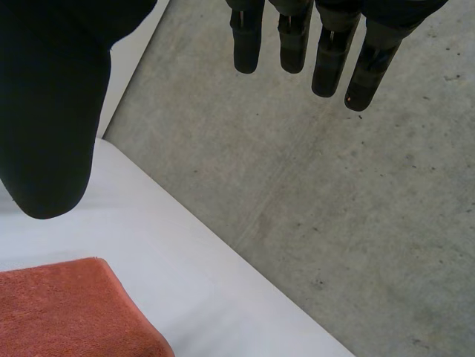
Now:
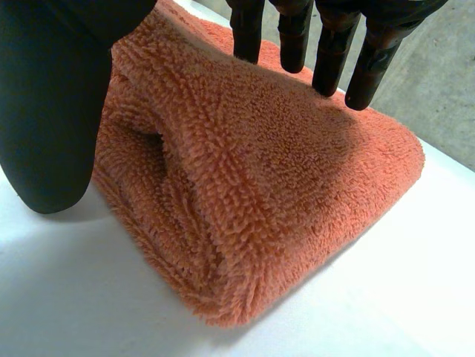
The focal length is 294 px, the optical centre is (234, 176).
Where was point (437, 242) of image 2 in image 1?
out of view
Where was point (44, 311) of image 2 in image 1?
out of view
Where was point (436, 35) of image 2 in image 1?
[274, 203]
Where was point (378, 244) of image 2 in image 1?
out of view
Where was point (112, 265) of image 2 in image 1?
out of view
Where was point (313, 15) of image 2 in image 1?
[194, 171]
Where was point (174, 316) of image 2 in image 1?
out of view
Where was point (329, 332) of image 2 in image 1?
out of view
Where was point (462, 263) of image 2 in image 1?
out of view
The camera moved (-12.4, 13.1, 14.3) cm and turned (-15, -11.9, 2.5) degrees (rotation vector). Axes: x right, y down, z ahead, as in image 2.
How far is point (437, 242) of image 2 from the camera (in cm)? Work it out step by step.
In image 1: out of view, so can't triangulate
Depth: about 19.5 cm
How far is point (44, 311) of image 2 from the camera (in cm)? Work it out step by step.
In image 1: out of view, so can't triangulate
Depth: about 7.7 cm
